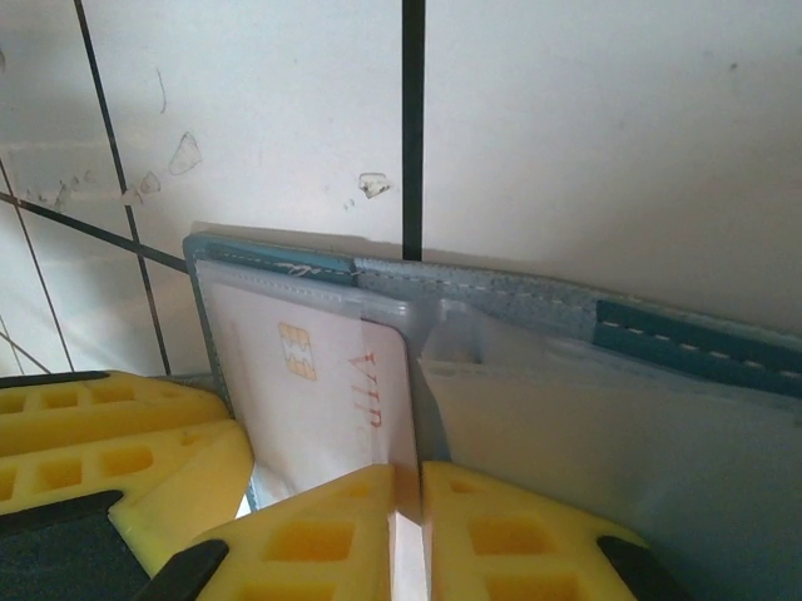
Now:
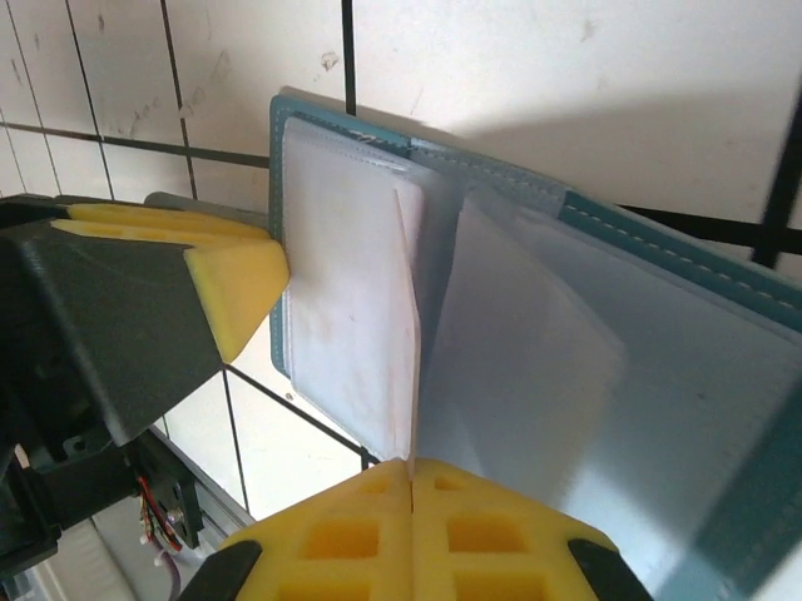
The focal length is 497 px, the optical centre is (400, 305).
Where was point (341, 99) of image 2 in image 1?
[393, 246]
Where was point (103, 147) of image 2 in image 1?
[21, 212]
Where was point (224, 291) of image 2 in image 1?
hidden
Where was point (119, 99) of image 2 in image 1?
[36, 159]
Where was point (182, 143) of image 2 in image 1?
[130, 236]
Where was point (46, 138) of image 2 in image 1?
out of view
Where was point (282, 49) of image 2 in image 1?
[287, 150]
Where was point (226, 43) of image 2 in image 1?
[191, 122]
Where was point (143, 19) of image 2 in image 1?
[60, 64]
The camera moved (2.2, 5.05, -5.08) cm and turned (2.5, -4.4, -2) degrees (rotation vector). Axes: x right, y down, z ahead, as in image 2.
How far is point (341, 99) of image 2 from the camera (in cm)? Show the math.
Same point in image 1: (393, 246)
Lens distortion: small
Without the rotation = (393, 246) rotated by (-2.5, 4.4, 2) degrees = (433, 268)
Disparity in y = 268 - 99 = 169 px
Pixels from centre = 268 - 305 = -37 px
Depth = (focal length × move down - pixels from centre × move ahead) / disparity = (497 × 5.05 - (-37) × (-5.08)) / 169 = (2509.85 - 187.96) / 169 = 2321.89 / 169 = 13.7 cm
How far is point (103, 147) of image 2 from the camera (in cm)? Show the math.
Same point in image 1: (21, 212)
Lens distortion: small
Without the rotation = (21, 212) rotated by (-2.5, 4.4, 2) degrees = (83, 227)
Disparity in y = 227 - 147 = 80 px
Pixels from centre = 227 - 305 = -78 px
Depth = (focal length × move down - pixels from centre × move ahead) / disparity = (497 × 5.05 - (-78) × (-5.08)) / 80 = (2509.85 - 396.24) / 80 = 2113.61 / 80 = 26.4 cm
